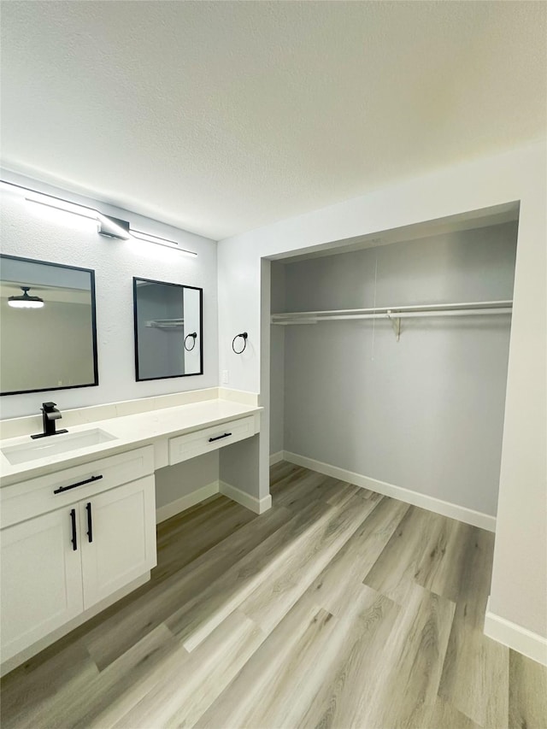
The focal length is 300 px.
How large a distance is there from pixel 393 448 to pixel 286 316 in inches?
65.7

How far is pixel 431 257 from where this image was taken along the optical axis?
2533 millimetres

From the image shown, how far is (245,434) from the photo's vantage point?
2.38 metres

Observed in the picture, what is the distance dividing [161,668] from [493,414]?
2.60 metres

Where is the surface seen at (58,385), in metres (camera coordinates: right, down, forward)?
(-1.35, 0.13, 1.88)

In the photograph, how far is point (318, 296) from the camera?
3250mm

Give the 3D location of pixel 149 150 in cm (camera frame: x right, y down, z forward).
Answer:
(-60, -103, 145)

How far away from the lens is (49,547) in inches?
55.0

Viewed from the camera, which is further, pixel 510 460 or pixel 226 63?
pixel 510 460

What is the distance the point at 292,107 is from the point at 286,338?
98.4 inches

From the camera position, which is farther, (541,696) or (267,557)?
(267,557)

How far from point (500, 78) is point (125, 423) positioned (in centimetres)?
248

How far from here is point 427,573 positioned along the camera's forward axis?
6.38 ft

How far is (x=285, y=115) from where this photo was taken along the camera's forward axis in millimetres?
1234

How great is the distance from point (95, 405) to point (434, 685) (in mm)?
2350

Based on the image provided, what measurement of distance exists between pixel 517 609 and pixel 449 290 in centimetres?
208

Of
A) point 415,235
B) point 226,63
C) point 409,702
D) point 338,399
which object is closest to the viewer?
point 226,63

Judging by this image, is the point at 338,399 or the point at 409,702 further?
the point at 338,399

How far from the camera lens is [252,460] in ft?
8.54

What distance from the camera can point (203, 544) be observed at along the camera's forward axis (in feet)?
7.18

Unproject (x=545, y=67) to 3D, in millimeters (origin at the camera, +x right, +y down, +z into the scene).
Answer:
(907, -991, 1001)

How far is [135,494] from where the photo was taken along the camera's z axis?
170 cm

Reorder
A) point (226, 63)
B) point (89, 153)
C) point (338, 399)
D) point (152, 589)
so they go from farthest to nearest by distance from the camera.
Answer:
point (338, 399) → point (152, 589) → point (89, 153) → point (226, 63)
